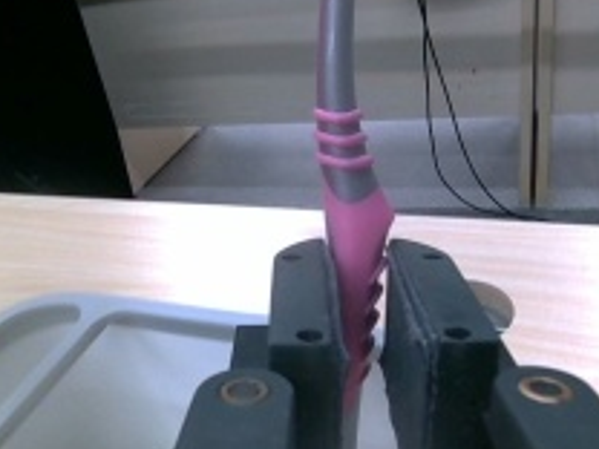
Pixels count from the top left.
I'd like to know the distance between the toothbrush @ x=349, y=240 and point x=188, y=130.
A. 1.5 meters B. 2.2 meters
B.
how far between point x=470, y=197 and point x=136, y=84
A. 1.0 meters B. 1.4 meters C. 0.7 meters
A.
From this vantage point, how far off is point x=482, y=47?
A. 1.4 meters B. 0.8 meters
A.
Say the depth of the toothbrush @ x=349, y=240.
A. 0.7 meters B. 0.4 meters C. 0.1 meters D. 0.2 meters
C.
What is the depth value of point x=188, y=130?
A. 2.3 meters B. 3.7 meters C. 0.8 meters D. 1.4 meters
A.
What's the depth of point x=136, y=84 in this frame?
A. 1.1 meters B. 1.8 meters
B.
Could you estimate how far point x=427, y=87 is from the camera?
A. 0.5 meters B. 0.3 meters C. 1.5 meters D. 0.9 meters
C.
